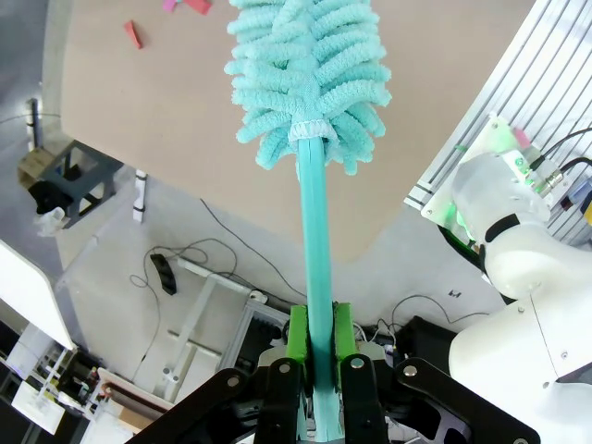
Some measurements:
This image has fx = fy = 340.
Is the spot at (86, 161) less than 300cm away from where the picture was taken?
yes
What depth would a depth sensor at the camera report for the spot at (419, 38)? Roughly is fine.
33cm
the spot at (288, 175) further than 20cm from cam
yes
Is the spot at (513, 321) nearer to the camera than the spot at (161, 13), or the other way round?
the spot at (513, 321)
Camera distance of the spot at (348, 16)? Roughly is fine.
12cm
